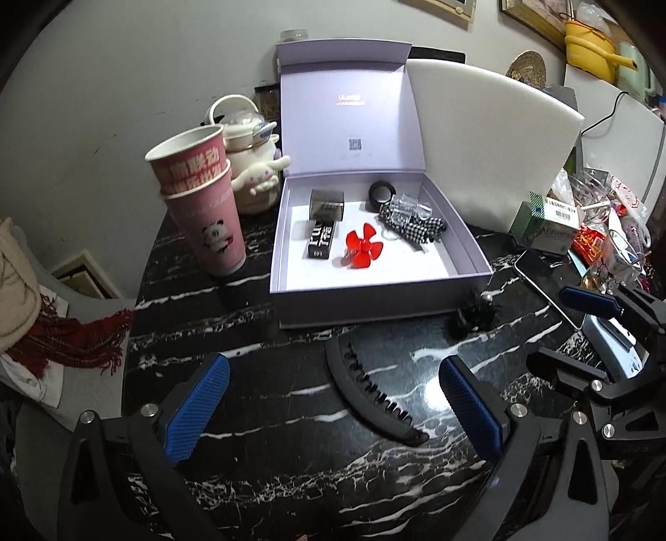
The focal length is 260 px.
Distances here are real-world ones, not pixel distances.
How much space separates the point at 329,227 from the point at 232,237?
126mm

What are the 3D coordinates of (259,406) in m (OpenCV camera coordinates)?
(-0.066, 0.115, 0.208)

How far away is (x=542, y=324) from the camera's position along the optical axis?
0.242m

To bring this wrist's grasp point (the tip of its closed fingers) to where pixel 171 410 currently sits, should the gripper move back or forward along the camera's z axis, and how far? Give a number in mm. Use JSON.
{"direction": "back", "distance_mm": 67}

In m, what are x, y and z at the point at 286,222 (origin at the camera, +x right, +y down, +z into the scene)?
(-0.061, -0.079, 0.331)

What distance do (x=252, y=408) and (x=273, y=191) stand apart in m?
0.307

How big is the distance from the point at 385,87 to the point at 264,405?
0.485m

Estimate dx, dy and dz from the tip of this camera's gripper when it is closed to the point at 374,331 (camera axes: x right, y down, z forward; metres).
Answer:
(0.043, 0.017, 0.126)

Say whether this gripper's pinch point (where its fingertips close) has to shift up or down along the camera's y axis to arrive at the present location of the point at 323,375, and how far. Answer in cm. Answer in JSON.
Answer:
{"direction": "down", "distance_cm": 5.3}

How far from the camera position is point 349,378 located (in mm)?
209

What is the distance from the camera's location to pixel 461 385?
0.281 feet

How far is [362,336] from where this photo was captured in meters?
0.254

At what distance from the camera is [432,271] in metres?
0.303

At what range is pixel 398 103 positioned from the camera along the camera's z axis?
13.41 inches

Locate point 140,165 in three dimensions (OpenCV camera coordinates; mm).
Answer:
(-485, -294, 461)

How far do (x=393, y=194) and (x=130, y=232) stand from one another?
0.720 meters

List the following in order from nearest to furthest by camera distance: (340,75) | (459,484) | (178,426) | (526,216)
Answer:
(178,426), (459,484), (526,216), (340,75)

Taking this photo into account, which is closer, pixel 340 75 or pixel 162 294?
pixel 162 294

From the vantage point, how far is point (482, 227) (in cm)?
36.1

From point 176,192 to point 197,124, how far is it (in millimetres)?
404

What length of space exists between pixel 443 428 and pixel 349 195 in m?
0.346

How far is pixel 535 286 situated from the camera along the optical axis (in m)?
0.274

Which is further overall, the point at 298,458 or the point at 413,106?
the point at 413,106

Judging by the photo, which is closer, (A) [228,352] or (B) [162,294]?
(A) [228,352]

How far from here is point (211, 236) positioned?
259 mm

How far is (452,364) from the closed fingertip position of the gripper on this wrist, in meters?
0.062

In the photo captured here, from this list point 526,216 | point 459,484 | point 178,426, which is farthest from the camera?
point 526,216
